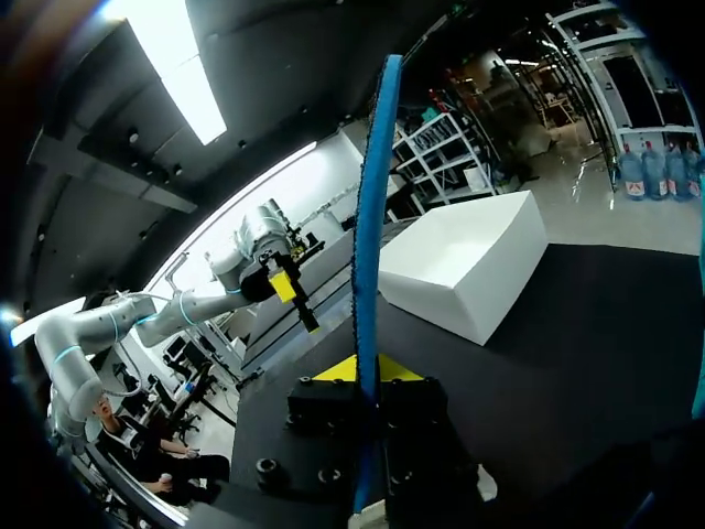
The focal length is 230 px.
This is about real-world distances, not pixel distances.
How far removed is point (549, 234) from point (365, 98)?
419.8 cm

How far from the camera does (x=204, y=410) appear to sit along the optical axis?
280.4 cm

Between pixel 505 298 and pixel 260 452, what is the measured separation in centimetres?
65.4

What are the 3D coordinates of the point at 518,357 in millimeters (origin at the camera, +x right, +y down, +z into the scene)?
(229, 132, 284)

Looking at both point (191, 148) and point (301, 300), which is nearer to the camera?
point (301, 300)

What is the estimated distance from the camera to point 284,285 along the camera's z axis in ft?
0.970

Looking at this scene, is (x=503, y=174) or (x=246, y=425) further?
(x=503, y=174)

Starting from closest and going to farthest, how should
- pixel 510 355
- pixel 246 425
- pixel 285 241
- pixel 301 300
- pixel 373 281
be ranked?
pixel 373 281
pixel 510 355
pixel 301 300
pixel 285 241
pixel 246 425

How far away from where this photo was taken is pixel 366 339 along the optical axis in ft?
0.265

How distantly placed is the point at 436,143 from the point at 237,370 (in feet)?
12.799

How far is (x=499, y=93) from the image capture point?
10.542 feet

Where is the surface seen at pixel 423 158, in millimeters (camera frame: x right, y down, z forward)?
(971, -2014, 3703)

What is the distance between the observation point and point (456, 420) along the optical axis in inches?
10.46

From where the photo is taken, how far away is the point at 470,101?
2.302m

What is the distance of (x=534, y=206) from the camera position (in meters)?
0.382

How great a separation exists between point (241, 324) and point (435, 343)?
429.1 centimetres

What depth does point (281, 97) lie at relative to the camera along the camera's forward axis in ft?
9.736

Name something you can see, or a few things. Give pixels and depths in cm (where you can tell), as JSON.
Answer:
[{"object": "white shoebox", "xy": [468, 266]}, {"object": "dark insole", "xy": [373, 211], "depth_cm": 7.3}]
